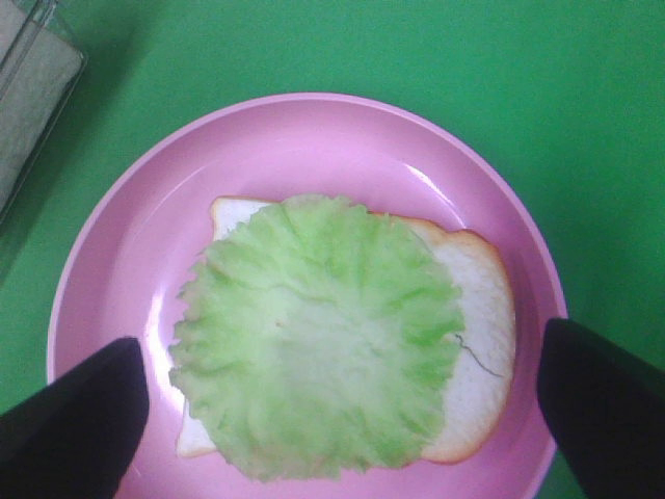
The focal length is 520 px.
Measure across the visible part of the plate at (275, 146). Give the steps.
Physical size ≈ 20.2 cm
Edge pixels: (56, 296), (562, 296)
Apparent size = 562 - 56 = 506 px
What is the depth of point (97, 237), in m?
0.223
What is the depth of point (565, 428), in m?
0.109
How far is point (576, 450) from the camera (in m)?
0.106
